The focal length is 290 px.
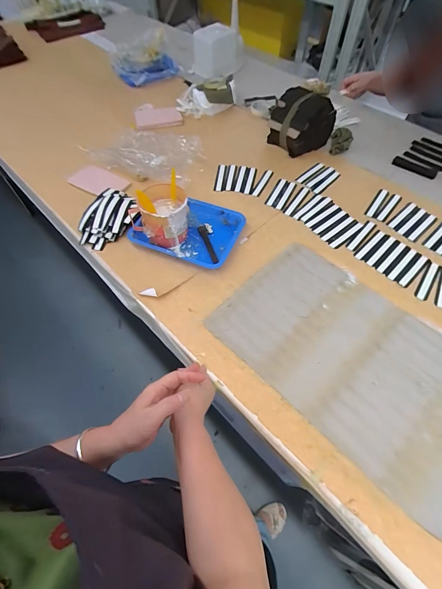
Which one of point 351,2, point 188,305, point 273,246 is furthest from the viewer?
point 351,2

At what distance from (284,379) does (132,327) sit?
104.2 centimetres

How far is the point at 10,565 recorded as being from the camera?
0.176m

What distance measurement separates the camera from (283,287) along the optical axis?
0.723 meters

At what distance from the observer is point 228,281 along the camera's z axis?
0.730 m

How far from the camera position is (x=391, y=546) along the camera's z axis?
0.457m

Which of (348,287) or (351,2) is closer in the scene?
(348,287)

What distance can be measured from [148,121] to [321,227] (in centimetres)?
79.8

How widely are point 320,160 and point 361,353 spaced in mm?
707

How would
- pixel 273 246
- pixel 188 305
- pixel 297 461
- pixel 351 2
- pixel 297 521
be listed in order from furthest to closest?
pixel 351 2
pixel 297 521
pixel 273 246
pixel 188 305
pixel 297 461

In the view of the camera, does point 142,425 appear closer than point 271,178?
Yes

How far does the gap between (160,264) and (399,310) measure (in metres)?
0.595

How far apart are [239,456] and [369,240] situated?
918mm

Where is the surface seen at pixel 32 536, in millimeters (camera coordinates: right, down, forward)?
(-127, 163, 194)

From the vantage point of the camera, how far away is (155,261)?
2.450 feet

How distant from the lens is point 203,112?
1123mm

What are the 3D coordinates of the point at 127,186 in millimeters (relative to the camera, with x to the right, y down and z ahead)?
(-292, -336, 897)

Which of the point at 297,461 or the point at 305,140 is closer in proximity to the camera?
the point at 297,461

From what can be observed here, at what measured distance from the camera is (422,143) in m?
1.046

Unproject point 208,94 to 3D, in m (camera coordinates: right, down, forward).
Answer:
(-0.050, -0.768, 1.105)

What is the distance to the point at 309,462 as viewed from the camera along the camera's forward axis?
0.520m

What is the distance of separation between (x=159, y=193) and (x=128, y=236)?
14.2 cm

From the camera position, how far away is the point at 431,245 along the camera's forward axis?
0.795 meters
